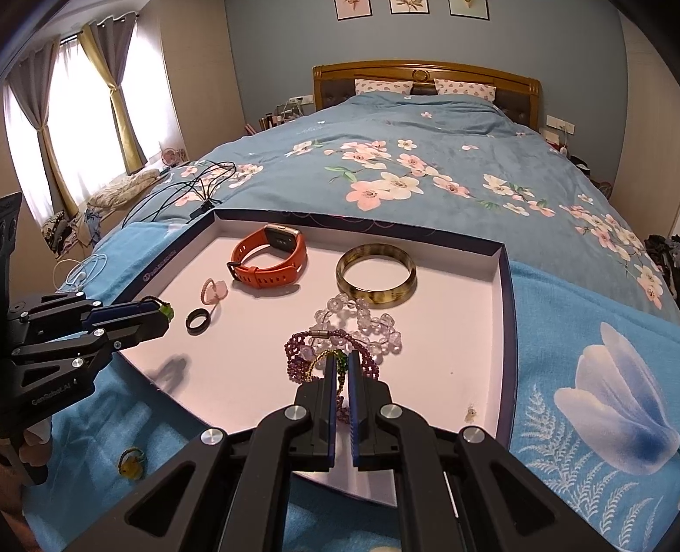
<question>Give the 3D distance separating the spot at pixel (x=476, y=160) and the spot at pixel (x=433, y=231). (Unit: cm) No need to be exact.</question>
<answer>71 cm</answer>
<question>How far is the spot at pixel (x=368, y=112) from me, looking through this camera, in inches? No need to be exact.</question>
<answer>54 in</answer>
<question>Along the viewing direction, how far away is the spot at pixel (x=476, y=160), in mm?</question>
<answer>713 mm</answer>
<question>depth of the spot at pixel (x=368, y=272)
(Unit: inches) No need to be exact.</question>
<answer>8 in</answer>
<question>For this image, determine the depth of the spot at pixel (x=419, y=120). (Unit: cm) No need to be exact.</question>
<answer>113 cm</answer>
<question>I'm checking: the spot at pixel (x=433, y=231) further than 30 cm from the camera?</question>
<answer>No</answer>
